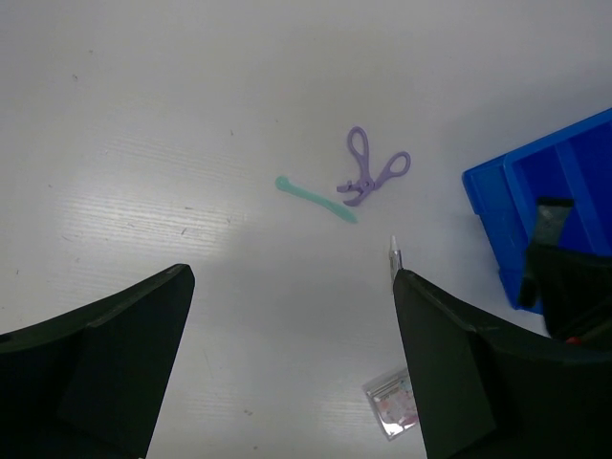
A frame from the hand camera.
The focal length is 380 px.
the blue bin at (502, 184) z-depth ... 402 millimetres.
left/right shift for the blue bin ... Right: 216 millimetres.
